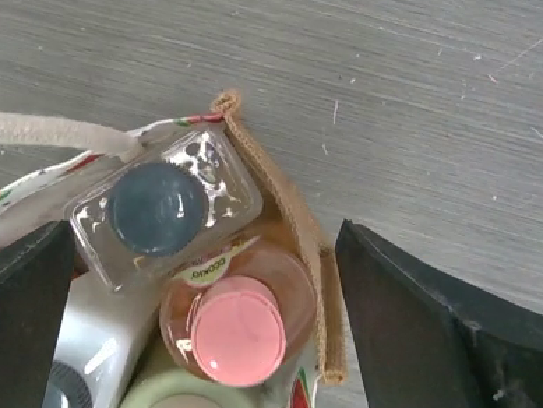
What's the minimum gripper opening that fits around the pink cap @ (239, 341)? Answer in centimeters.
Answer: ~3.4 cm
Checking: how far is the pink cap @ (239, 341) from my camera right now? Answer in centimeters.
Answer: ~18.8 cm
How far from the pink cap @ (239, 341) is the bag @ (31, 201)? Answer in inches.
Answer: ~4.4 in
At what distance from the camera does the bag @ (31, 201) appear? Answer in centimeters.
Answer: ~23.8 cm
